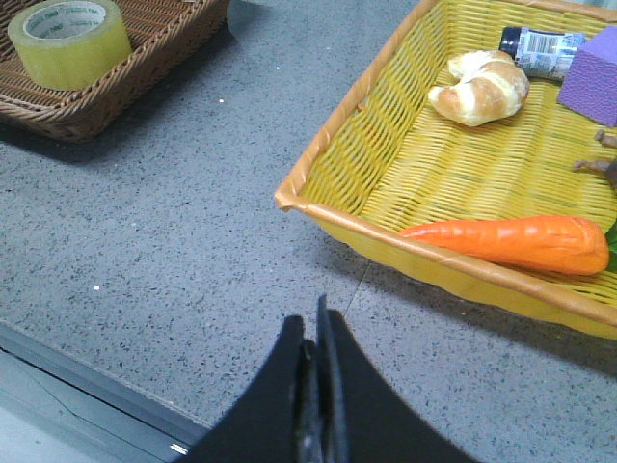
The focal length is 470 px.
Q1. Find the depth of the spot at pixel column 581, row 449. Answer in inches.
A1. about 10.9 in

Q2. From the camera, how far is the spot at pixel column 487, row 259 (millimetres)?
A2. about 323 mm

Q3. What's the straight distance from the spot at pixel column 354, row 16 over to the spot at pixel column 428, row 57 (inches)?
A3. about 6.9 in

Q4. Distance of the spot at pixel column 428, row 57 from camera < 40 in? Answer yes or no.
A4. yes

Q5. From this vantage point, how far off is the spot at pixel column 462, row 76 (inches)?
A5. about 18.8 in

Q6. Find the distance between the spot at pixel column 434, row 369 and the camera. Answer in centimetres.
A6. about 30.9 cm

